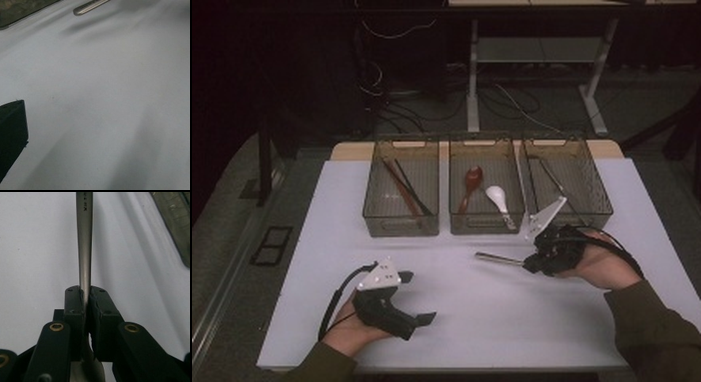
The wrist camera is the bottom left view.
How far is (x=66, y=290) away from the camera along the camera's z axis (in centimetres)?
10.4

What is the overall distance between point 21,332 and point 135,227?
5.42 inches

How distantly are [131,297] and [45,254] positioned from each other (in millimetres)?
84

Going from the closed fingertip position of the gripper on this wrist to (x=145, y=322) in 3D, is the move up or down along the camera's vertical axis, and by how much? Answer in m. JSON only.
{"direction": "down", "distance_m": 0.022}

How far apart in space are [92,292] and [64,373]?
58 mm

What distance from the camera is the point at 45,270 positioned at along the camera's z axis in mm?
145

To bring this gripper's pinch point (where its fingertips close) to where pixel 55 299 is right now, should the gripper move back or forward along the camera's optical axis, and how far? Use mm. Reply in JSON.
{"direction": "forward", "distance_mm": 30}

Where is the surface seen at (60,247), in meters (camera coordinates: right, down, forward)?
(-0.031, -0.036, 0.151)

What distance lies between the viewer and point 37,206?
0.15 m

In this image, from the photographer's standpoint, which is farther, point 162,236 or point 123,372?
point 162,236

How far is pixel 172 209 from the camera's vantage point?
15.5 cm

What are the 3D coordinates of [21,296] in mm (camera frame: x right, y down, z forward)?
(-62, 8, 138)

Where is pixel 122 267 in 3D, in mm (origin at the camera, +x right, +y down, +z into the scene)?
(23, -17, 157)

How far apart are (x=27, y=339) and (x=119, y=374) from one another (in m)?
0.09

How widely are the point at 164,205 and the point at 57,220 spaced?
0.10 metres

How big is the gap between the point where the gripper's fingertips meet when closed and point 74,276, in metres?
0.04

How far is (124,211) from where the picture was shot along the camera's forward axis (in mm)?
167

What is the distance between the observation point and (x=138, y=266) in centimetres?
16.0

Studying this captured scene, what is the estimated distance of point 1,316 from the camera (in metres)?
0.13

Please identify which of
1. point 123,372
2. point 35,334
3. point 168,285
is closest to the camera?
point 123,372

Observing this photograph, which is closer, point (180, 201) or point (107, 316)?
point (107, 316)

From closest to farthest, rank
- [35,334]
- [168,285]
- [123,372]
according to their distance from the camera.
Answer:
[123,372] < [35,334] < [168,285]

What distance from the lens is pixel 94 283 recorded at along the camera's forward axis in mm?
150

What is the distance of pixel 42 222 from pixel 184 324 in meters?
0.15

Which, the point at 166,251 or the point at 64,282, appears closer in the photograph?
the point at 64,282

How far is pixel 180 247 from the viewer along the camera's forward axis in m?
0.16

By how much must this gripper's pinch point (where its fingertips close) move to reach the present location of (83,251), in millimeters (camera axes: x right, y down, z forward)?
(3, -29, -15)
